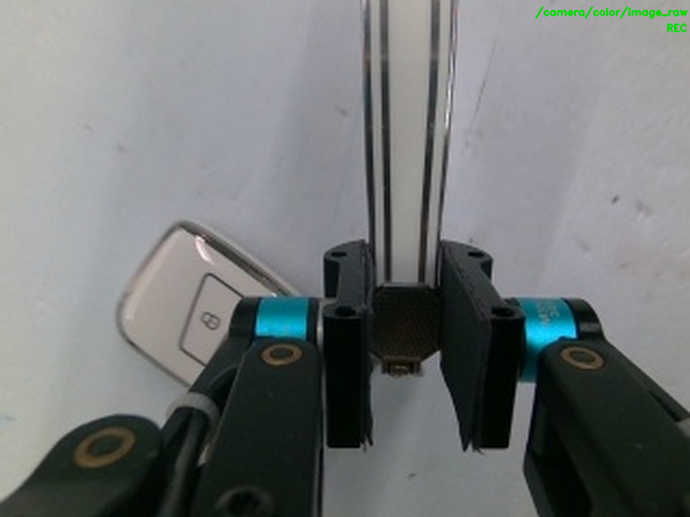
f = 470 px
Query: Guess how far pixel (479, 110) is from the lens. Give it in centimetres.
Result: 14 cm.
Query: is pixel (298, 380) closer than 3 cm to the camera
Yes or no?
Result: No.
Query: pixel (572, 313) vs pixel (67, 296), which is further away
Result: Pixel (67, 296).
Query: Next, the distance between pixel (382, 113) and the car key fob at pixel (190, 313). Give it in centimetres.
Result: 8 cm.
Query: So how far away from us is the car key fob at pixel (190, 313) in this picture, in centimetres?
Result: 13 cm.
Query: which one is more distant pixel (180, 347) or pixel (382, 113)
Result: Pixel (180, 347).
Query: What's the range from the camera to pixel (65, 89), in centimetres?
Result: 15 cm.
